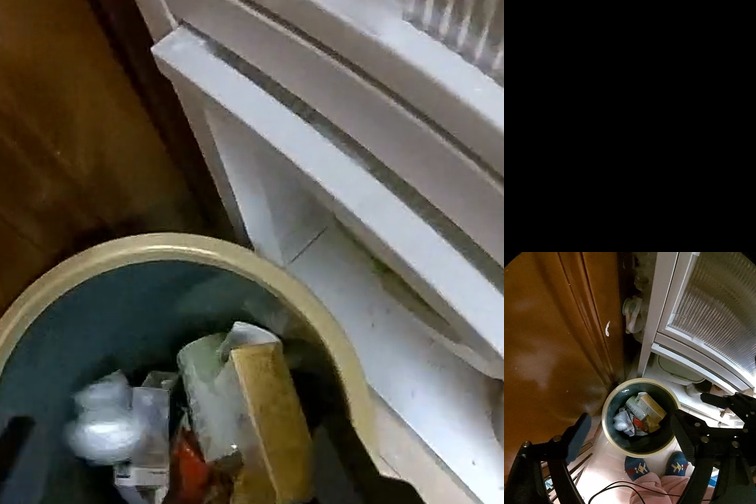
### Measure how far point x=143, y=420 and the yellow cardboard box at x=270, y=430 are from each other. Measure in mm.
104

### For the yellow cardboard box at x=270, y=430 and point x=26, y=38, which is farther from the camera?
yellow cardboard box at x=270, y=430

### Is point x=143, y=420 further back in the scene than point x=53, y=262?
yes

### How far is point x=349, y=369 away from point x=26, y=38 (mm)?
214

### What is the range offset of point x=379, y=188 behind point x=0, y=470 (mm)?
44

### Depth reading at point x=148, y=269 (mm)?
312

